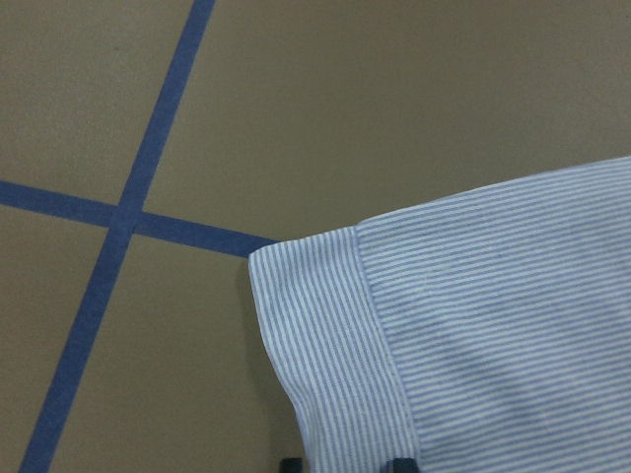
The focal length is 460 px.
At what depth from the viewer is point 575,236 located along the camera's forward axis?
7.42 inches

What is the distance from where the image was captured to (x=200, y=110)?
8.06 inches

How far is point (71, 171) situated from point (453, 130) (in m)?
0.166

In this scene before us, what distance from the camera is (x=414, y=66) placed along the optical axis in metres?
0.215

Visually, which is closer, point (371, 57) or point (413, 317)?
point (413, 317)

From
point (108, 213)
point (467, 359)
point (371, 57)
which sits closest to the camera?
point (467, 359)

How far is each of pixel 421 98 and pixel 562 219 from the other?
8.0cm

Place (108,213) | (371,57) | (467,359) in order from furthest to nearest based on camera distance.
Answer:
(371,57) > (108,213) > (467,359)

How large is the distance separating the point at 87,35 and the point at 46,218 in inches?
3.60

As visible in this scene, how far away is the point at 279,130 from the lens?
0.203 metres

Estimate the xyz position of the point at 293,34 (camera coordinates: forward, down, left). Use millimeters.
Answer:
(219, -97, 11)

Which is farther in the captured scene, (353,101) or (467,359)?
(353,101)

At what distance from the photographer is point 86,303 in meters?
0.178

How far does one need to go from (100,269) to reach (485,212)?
0.157 meters

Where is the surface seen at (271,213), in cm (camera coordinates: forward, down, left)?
(19.1, -1.1, 1.8)

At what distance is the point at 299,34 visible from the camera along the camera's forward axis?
0.717 feet

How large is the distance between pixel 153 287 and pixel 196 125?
7.3 centimetres

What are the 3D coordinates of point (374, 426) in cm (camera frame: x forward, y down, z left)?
(16.0, 6.5, -2.0)

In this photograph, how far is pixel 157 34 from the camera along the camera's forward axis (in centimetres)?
21.6

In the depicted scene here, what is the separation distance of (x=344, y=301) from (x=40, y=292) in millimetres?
118

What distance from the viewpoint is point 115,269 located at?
18.2 centimetres

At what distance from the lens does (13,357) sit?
0.171m

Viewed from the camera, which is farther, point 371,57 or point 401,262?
point 371,57
